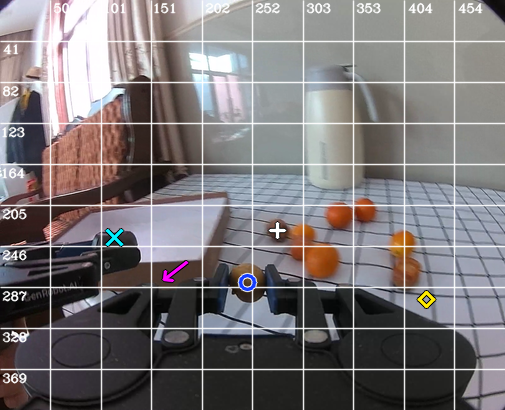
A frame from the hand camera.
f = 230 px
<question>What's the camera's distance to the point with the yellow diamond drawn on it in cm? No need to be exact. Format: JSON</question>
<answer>{"answer_cm": 17}</answer>
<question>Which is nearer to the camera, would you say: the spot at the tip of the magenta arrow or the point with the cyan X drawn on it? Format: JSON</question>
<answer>{"answer": "point with the cyan X drawn on it"}</answer>
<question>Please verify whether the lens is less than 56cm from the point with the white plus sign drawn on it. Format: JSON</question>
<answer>{"answer": true}</answer>
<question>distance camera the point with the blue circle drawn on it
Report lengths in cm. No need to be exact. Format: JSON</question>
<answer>{"answer_cm": 12}</answer>
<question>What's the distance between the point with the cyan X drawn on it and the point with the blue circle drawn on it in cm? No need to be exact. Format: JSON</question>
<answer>{"answer_cm": 13}</answer>
